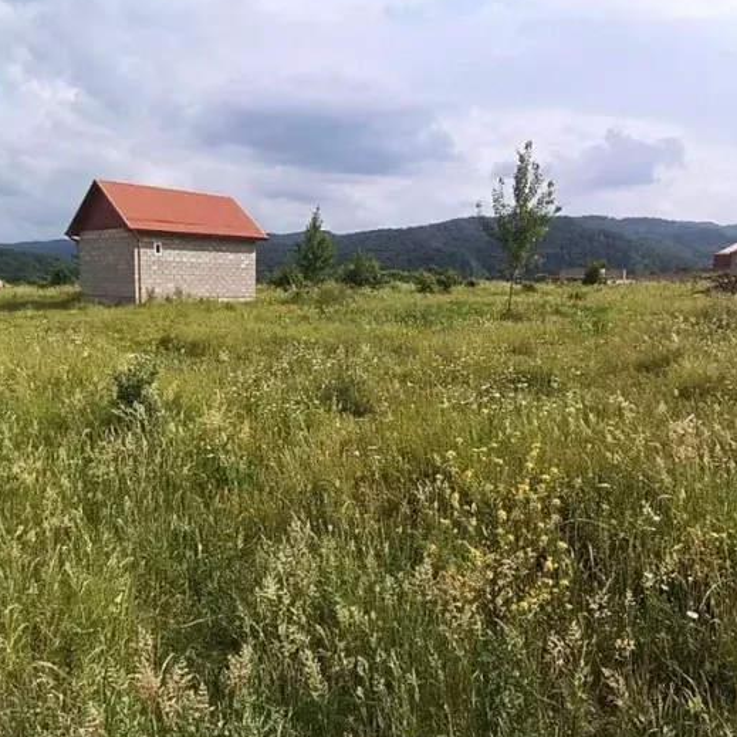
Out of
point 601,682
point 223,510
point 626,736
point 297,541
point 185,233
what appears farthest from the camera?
point 185,233

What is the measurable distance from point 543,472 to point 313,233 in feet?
154

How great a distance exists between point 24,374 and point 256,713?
671 centimetres

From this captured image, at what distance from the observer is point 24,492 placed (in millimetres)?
4090

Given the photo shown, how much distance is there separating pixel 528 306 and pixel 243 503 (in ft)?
69.8

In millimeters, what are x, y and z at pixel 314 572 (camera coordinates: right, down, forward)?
(-217, 819, 2889)

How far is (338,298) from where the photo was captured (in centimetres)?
2776

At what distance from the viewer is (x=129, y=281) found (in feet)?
112

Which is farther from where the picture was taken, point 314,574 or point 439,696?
point 314,574

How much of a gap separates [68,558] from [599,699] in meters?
2.25

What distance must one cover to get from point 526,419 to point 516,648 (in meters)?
2.97

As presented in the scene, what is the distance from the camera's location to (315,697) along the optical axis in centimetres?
227

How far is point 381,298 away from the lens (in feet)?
98.0

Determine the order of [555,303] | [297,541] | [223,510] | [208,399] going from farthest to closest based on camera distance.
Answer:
[555,303], [208,399], [223,510], [297,541]

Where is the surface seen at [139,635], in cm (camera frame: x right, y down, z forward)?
(-85, 99, 267)

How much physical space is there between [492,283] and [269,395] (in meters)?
49.3

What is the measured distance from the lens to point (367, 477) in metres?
4.32

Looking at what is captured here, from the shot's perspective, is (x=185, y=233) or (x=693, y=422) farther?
(x=185, y=233)

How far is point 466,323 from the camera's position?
16731 millimetres

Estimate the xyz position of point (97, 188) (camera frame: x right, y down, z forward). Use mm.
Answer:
(-13773, -9153, 36310)

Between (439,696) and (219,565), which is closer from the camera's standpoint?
(439,696)

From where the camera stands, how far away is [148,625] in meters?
2.92

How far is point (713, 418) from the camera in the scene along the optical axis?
16.7 ft
